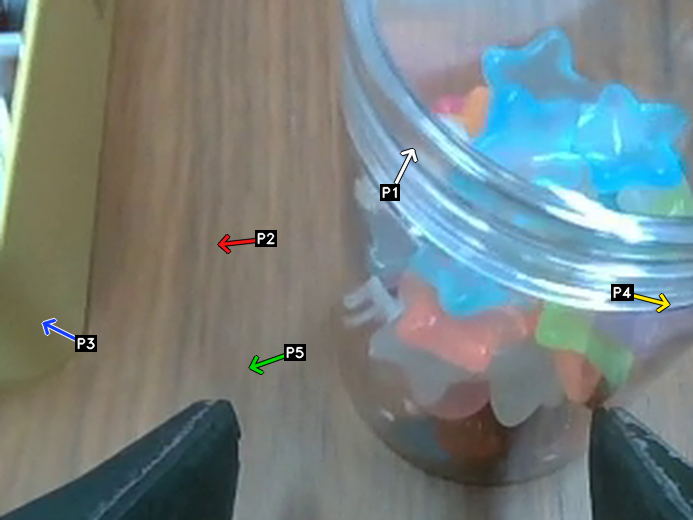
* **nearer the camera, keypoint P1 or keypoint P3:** keypoint P1
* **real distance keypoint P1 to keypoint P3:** 4.3 inches
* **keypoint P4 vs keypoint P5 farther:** keypoint P5
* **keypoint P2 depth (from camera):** 8.6 inches
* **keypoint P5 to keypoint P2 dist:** 1.2 inches
